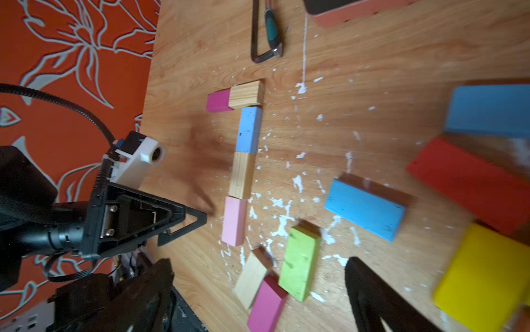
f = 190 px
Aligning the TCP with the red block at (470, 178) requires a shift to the right.
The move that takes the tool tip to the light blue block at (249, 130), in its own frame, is 1.6 cm left, 0.9 cm up and 18.7 cm forward.
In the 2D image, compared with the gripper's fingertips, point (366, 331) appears lower.
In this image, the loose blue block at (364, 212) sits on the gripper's right.
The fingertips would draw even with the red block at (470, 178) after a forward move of 4.4 cm.
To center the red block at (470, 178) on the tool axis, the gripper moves 13.9 cm right and 2.4 cm up.
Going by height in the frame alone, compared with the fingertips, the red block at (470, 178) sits higher.
